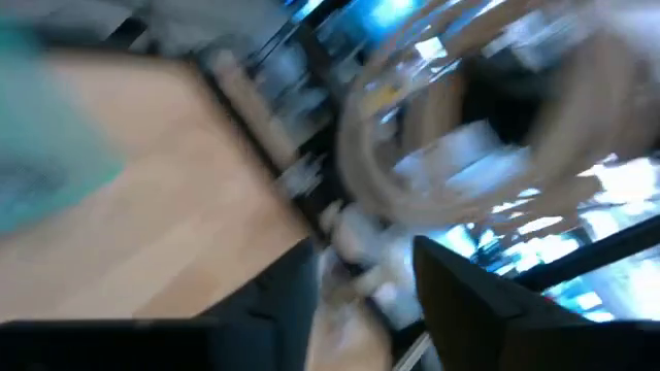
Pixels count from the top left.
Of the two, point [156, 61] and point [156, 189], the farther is point [156, 61].
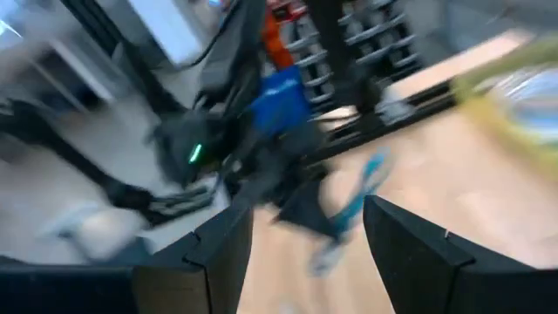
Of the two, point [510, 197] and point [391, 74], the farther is point [391, 74].
